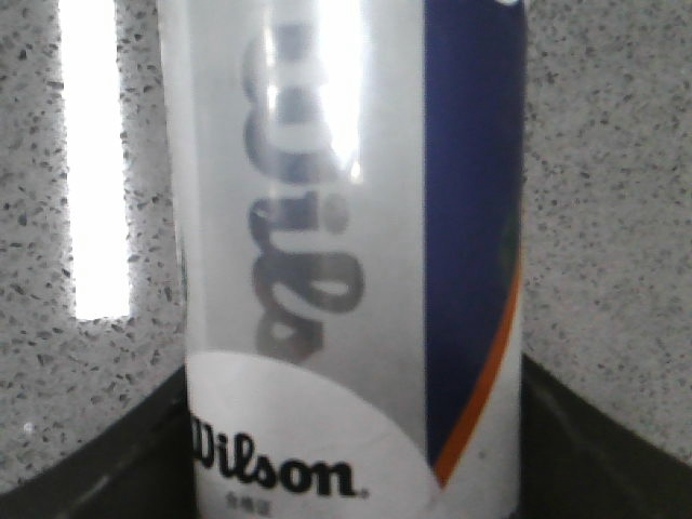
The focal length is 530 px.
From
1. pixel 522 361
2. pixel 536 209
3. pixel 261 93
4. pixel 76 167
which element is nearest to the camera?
pixel 261 93

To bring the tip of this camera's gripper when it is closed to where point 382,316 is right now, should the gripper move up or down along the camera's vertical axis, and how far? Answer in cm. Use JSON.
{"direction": "up", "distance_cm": 2.2}

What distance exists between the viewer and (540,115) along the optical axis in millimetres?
179

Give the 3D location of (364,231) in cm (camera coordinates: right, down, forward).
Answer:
(0.3, -0.2, 7.8)

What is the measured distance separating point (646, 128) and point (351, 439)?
0.547 feet

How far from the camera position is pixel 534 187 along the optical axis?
17.8 cm

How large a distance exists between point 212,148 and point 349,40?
0.025m

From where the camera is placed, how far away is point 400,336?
0.263ft

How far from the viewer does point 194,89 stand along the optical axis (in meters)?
0.079

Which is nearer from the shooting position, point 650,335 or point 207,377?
point 207,377

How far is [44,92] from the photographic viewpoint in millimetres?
146

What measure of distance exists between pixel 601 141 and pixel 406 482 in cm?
14.9

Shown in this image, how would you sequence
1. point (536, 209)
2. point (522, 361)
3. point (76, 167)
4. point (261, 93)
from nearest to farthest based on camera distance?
point (261, 93) → point (522, 361) → point (76, 167) → point (536, 209)

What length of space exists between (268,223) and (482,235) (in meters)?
0.033

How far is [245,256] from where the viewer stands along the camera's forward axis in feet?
0.262

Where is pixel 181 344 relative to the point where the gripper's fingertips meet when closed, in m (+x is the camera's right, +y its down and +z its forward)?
(-0.050, -0.004, 0.038)

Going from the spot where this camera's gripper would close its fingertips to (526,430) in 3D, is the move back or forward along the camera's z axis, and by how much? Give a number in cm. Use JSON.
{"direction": "back", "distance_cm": 2.7}

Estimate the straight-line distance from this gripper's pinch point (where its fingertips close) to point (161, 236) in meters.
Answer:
0.075

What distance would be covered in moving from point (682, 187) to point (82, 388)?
8.15 inches

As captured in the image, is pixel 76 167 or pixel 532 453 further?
pixel 76 167

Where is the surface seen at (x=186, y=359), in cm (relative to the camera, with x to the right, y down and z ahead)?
(-2.7, 2.0, 9.4)

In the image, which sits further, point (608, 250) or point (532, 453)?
point (608, 250)

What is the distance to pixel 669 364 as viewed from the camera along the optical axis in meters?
0.191

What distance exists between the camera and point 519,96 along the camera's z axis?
86 mm

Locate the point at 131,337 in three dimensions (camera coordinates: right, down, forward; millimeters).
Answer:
(-60, 26, 151)

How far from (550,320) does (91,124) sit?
0.155 meters

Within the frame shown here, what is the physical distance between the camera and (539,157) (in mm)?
179
